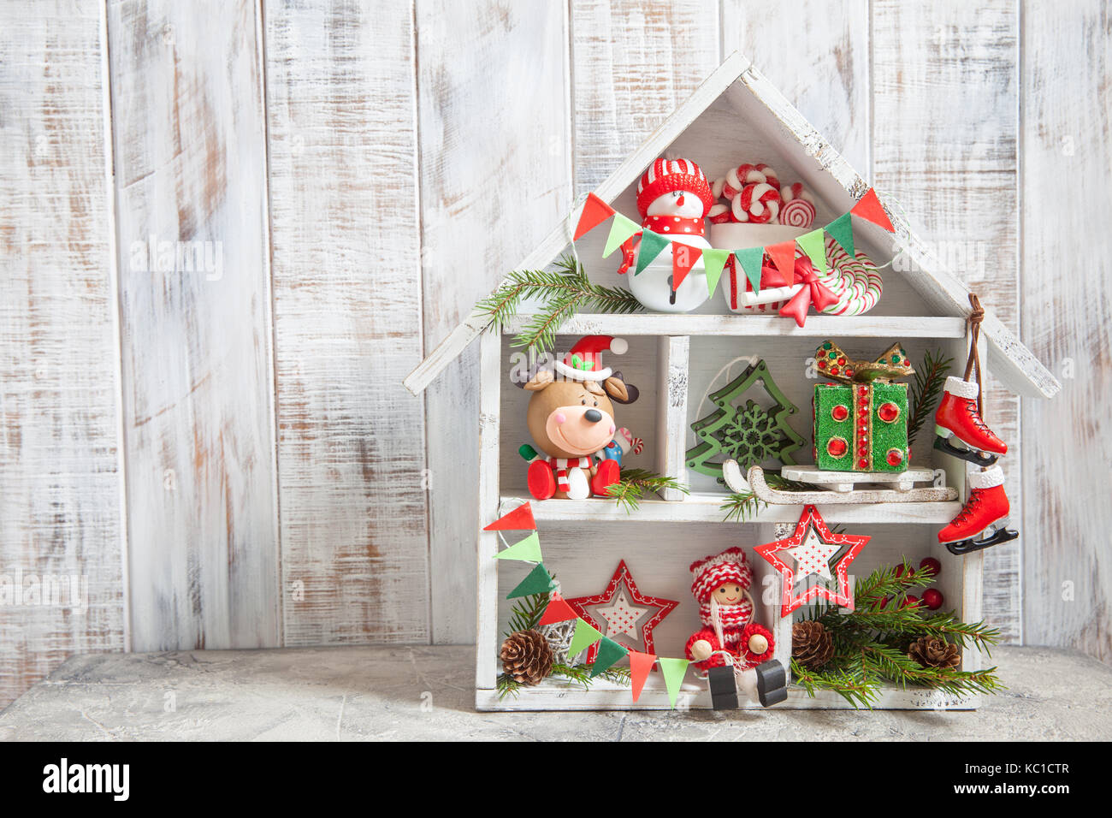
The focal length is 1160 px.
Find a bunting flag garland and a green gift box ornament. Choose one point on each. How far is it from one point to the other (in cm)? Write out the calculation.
Bunting flag garland: at (742, 255), depth: about 71.1 cm
Green gift box ornament: at (860, 411), depth: about 73.1 cm
Difference across the image: about 12.4 cm
Depth difference = 73.1 - 71.1 = 2.0 cm
Straight-line distance = sqrt(difference across the image^2 + depth difference^2) = sqrt(12.4^2 + 2.0^2) = 12.6 cm
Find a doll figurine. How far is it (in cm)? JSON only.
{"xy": [733, 630], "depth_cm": 74.9}
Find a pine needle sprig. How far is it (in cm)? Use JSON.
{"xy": [890, 643], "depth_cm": 76.5}
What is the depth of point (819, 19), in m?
0.838
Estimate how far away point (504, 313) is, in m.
0.715
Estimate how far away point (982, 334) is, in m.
0.725
